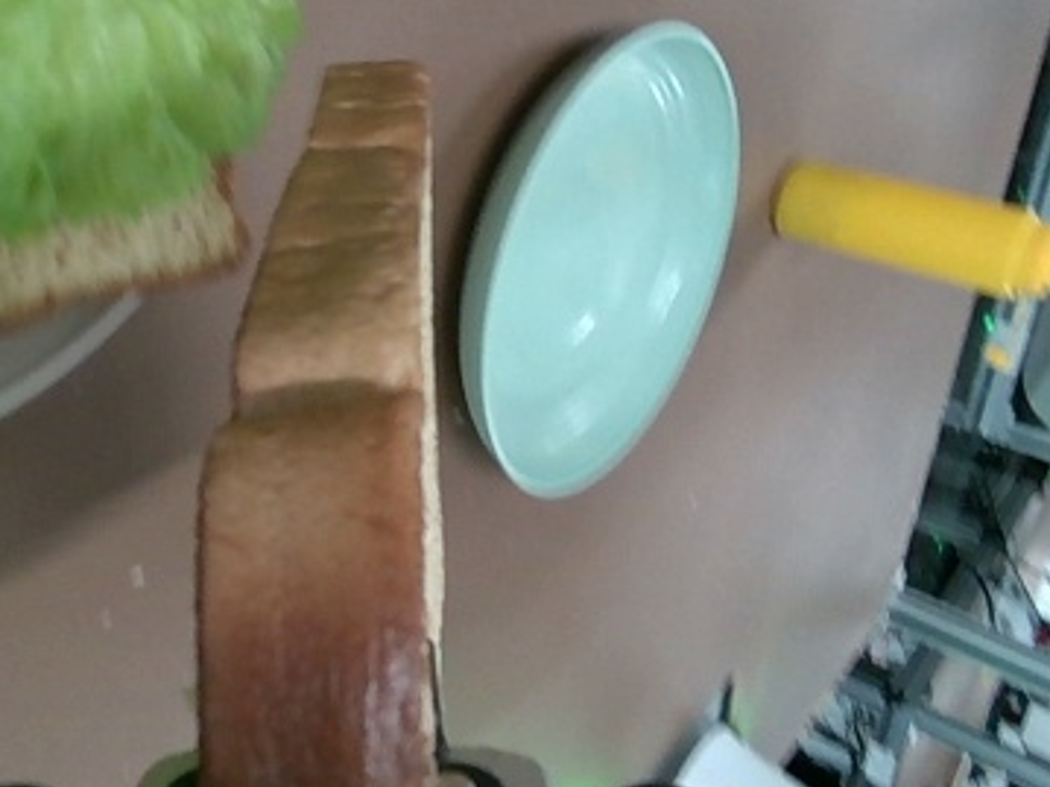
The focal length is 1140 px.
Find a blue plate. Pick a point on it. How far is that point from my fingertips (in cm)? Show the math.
Where the fingertips would meet: pixel (359, 702), depth ~ 16.4 cm
Blue plate: pixel (606, 217), depth ~ 49.6 cm
Ahead = object depth - fingertip depth = 49.6 - 16.4 = 33.2 cm
Right of the fingertips ~ 8.7 cm
Down from the fingertips ~ -8.7 cm
Distance = sqrt(ahead**2 + right**2 + down**2) = sqrt(33.2**2 + 8.7**2 + (-8.7)**2) = 35.4 cm
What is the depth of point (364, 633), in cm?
7.9
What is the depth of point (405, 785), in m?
0.08
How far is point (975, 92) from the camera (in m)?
1.04
